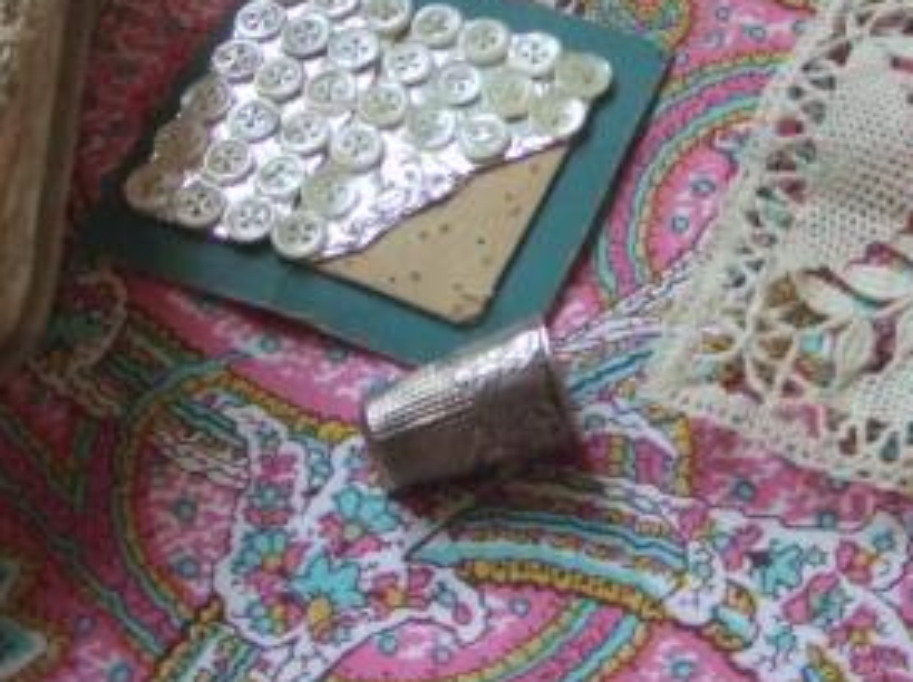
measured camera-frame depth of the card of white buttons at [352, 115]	17.4 in
